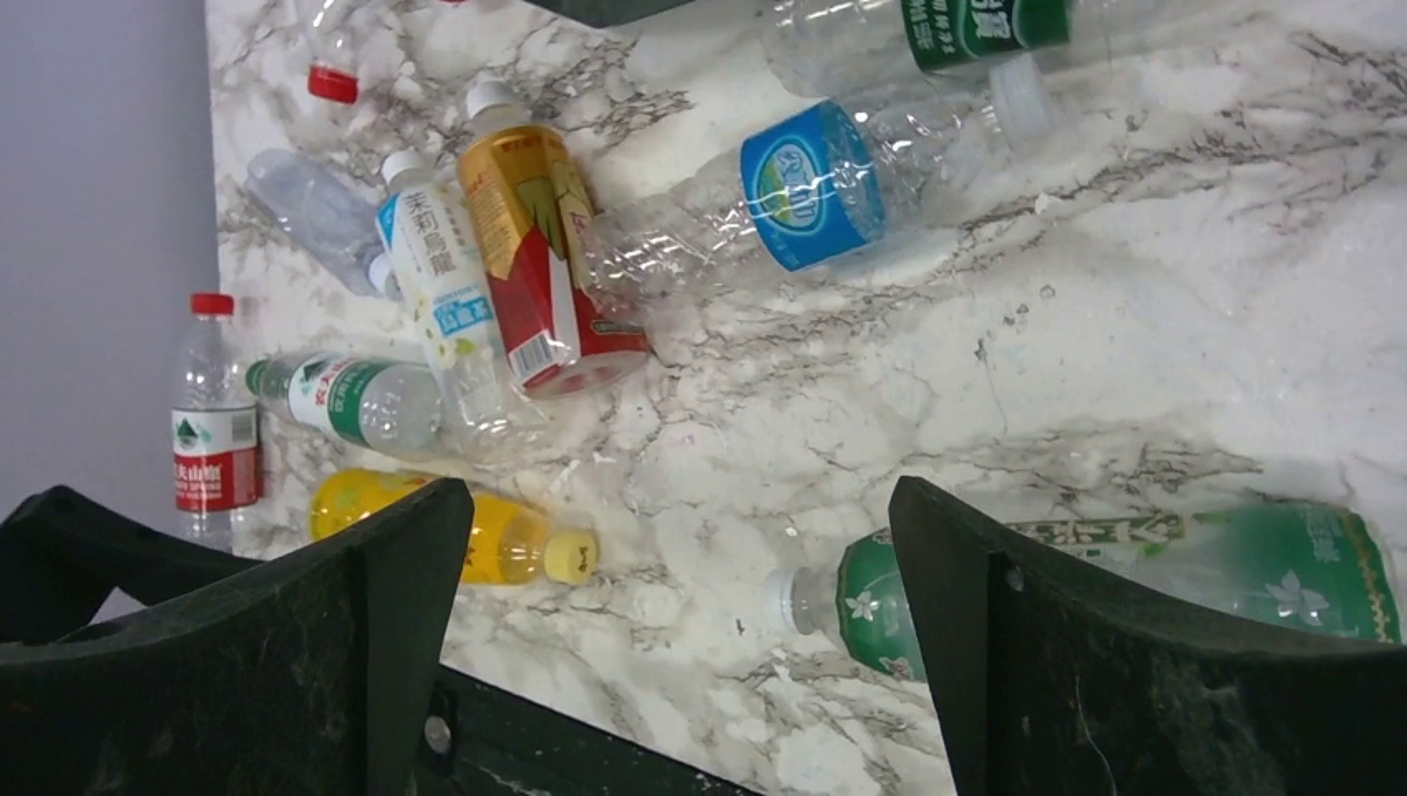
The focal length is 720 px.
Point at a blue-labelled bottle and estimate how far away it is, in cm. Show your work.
Position in the image: (856, 173)
Edges: (586, 263), (1052, 108)
Size in the image = √((1052 − 586)² + (263 − 108)²) = 491 px
Real size ≈ 21.0 cm
Distance = focal length × real size ÷ size in the image = 720 × 21.0 ÷ 491 = 30.8 cm
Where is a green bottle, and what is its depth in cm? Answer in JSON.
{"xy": [1273, 563], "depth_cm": 21.9}
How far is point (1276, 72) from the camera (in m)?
0.254
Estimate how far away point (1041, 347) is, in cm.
30.2
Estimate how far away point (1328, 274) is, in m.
0.250
